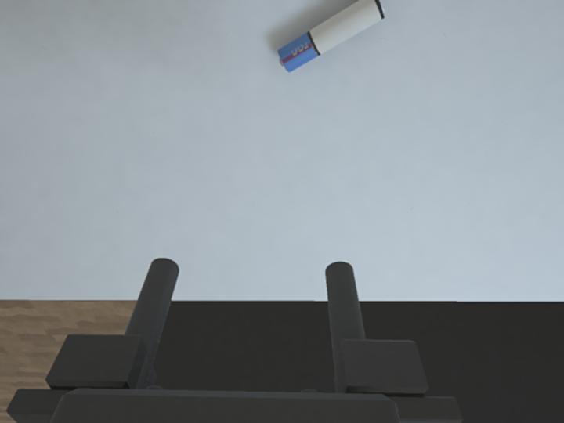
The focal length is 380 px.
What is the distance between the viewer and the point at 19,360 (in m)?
2.008

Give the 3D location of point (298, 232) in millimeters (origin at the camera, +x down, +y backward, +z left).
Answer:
(13, -236, -10)

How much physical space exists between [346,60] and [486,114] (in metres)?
0.073

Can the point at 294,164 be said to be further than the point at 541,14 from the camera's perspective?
Yes

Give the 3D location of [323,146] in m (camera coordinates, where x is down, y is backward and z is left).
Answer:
(-0.033, -0.197, -0.021)

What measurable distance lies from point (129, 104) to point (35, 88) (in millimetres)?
44

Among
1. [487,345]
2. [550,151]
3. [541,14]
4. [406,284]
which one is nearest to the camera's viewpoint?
[541,14]

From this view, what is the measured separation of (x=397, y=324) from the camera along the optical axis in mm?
632

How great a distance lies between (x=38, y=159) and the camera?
0.208m

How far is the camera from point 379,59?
0.552ft

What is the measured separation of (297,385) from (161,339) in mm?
234

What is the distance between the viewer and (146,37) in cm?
16.5

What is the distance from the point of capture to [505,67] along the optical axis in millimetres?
168

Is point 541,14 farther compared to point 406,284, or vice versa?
point 406,284

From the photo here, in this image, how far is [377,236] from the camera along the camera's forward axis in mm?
236

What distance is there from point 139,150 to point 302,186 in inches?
3.52

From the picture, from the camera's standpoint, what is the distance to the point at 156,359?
1.974ft

